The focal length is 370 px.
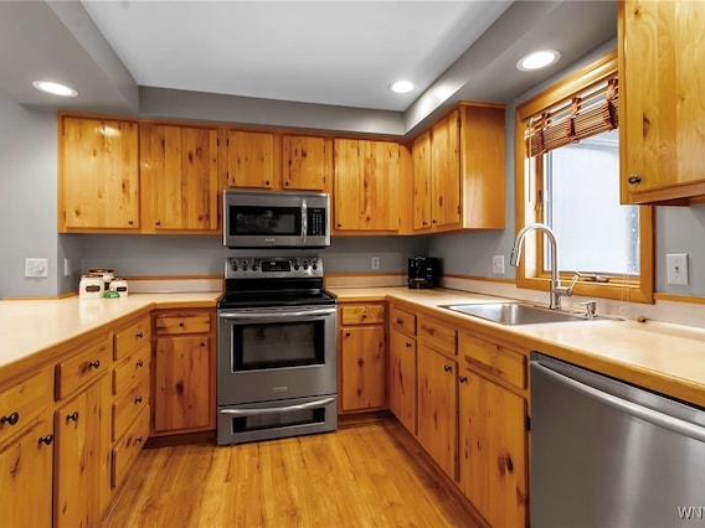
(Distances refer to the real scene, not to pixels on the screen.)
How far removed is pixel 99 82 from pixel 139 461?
2170mm

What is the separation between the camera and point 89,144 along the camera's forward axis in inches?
99.3

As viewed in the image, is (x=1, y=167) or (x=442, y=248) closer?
(x=1, y=167)

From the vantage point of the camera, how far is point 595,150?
190 centimetres

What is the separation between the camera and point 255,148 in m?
2.81

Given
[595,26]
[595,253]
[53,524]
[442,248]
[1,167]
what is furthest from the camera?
[442,248]

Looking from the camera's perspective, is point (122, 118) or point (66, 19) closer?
point (66, 19)

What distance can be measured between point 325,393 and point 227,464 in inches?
28.1

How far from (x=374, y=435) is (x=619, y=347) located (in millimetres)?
1822

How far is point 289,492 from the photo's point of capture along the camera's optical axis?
191 centimetres

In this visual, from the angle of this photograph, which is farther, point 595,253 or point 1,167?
point 1,167

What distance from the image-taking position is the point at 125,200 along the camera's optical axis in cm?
260

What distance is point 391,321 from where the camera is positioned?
2.65 meters

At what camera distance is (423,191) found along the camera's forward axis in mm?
2864

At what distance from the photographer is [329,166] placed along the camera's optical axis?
2962 millimetres

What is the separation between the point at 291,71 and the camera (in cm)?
232

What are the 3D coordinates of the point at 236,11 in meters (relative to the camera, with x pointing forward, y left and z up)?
(1.75, 0.54, 1.18)

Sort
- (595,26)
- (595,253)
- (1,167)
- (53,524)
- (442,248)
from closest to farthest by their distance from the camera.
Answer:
(53,524)
(595,26)
(595,253)
(1,167)
(442,248)

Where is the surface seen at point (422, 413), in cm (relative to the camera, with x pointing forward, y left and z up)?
(216, -40, -86)

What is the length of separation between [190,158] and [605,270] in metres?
2.68

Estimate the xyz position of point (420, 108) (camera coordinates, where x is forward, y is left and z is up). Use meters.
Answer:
(2.67, -0.48, 1.11)

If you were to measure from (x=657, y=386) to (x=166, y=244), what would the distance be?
9.97 feet

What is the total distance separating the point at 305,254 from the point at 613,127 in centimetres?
223
